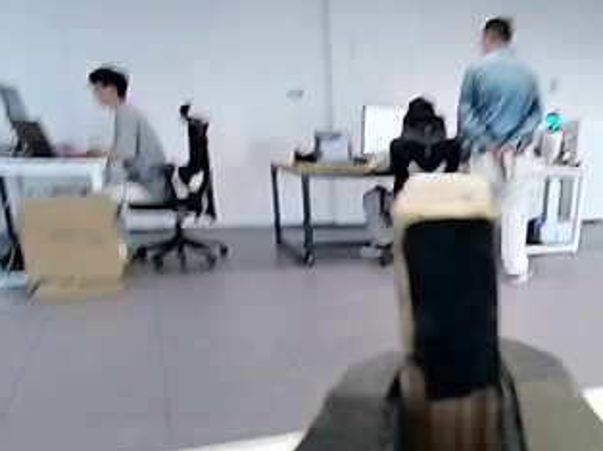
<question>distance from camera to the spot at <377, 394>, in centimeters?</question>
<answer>7.4 cm</answer>
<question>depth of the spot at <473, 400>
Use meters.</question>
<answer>0.069 m</answer>
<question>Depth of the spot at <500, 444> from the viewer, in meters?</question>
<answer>0.068 m</answer>
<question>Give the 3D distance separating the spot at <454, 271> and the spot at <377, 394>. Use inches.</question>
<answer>0.8 in</answer>
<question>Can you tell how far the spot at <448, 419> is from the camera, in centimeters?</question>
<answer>7.0 cm</answer>
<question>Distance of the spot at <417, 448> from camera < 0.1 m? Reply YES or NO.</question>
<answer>YES</answer>
